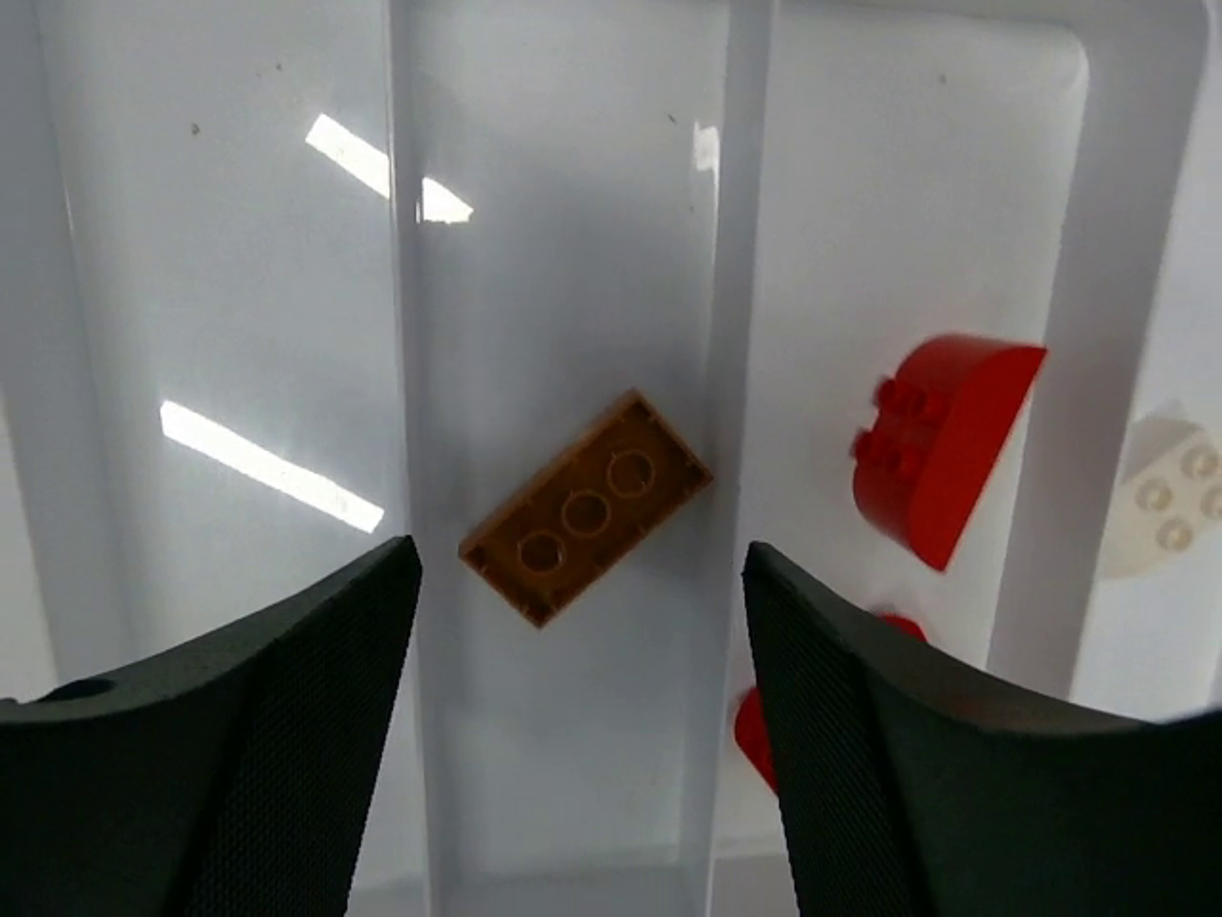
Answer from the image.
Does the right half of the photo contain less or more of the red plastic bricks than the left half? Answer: more
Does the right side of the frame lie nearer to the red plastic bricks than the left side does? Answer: yes
